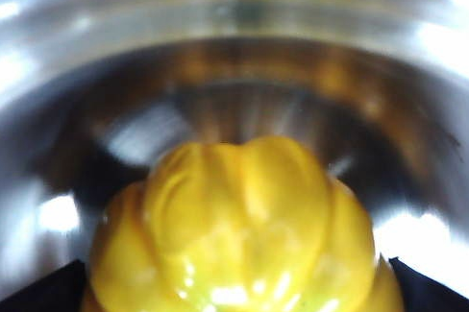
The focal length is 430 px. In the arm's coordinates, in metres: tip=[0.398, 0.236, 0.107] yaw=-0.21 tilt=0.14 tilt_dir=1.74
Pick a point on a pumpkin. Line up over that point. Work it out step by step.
Pumpkin: pixel (243, 267)
Spot straight below the gripper: (238, 273)
Gap right in the image ≈ 0.002 m
Gap up in the image ≈ 0.020 m
Image right, in the arm's axes = (cos(yaw), sin(yaw)) = (cos(-0.21), sin(-0.21)) = (0.978, -0.208)
Image up, in the arm's axes = (-sin(yaw), cos(yaw)) = (0.208, 0.978)
Move = gap right · image right + gap up · image up = 0.002 · (0.978, -0.208) + 0.020 · (0.208, 0.978) = (0.006, 0.019) m
New position = tip + move = (0.398, 0.236) + (0.006, 0.019) = (0.404, 0.255) m
Distance to move = √(0.006² + 0.019²) = 0.01992 m
Already lined up (within 0.02 m)? 0.01992 < 0.02, so yes
